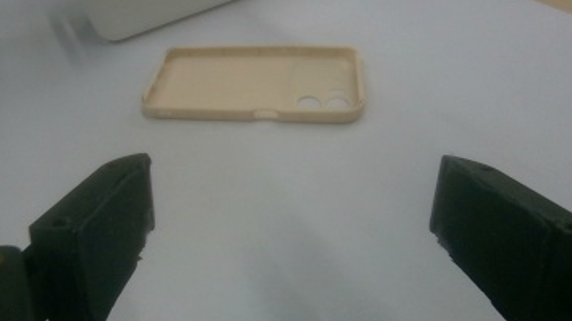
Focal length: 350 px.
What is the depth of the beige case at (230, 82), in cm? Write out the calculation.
Physical size ≈ 17.1 cm
Opposite edges: (153, 80), (363, 86)
Size in the image = √((363 - 153)² + (86 - 80)²) = 210 px
Depth = focal length · physical size / size in the image = 350 · 17.1 / 210 = 28.5 cm
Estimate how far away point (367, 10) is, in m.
0.346
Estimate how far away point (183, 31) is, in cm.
34.8
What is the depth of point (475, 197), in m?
0.080
